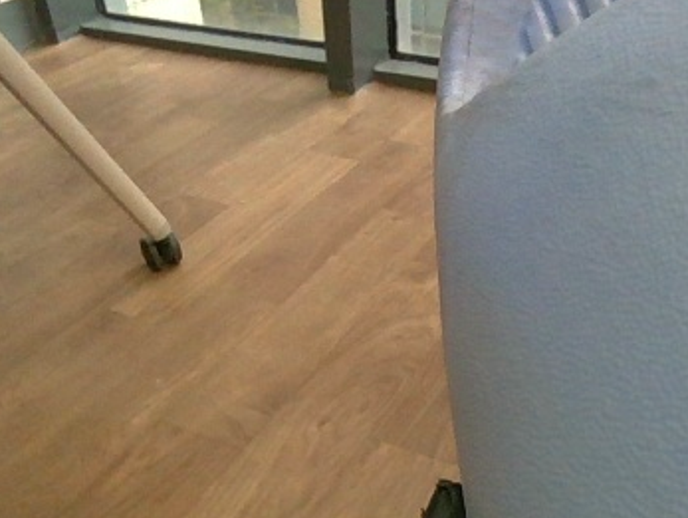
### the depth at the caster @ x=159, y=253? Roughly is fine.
43 inches

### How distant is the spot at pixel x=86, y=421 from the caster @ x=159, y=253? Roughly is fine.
12 inches

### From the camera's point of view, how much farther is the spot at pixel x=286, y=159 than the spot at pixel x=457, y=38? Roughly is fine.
51 inches

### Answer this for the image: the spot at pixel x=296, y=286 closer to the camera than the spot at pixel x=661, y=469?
no

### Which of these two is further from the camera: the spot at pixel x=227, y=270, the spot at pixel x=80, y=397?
the spot at pixel x=227, y=270

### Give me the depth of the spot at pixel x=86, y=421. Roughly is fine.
33 inches

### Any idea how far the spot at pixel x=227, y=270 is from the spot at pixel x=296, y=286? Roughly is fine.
4 inches

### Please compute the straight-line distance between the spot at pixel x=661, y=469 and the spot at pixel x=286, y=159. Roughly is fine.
53 inches

